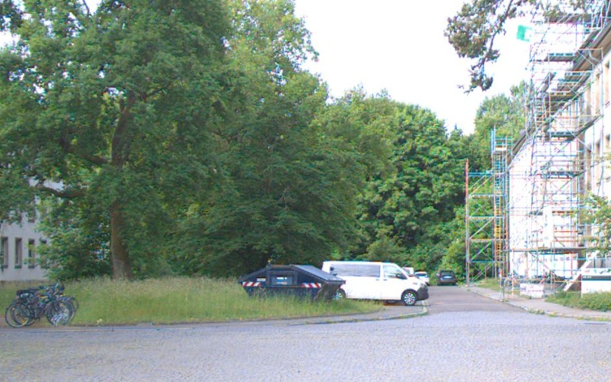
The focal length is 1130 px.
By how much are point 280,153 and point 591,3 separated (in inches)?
2337

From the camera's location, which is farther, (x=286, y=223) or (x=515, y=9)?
(x=286, y=223)

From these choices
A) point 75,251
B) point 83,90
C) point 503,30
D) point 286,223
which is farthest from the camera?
point 286,223

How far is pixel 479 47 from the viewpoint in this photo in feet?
56.5

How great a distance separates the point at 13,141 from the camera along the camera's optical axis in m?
55.3

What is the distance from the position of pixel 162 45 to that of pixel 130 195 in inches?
276

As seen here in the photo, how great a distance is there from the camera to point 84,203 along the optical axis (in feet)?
198

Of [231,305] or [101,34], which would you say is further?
[101,34]

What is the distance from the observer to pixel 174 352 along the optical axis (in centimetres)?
2211

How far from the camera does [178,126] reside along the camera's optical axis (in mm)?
59790

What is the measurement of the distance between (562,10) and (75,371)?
374 inches

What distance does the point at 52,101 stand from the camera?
5407 centimetres

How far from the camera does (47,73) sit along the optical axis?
55.3m

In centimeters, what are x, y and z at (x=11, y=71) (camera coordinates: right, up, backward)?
(-1332, 514, -5410)

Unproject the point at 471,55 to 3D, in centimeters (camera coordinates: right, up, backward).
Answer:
(256, 200, -1743)

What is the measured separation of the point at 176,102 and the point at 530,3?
4068cm

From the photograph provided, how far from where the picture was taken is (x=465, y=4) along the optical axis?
17.1 metres

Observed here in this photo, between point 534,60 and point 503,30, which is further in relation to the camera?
point 534,60

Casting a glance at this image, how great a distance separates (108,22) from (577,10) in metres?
42.1

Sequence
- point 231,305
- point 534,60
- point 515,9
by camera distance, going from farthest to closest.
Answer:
1. point 534,60
2. point 231,305
3. point 515,9

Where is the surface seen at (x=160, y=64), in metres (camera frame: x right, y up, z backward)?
(-6.60, 5.55, -53.78)

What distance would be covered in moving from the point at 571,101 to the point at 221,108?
1836 cm

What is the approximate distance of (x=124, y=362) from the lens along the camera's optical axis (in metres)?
20.1
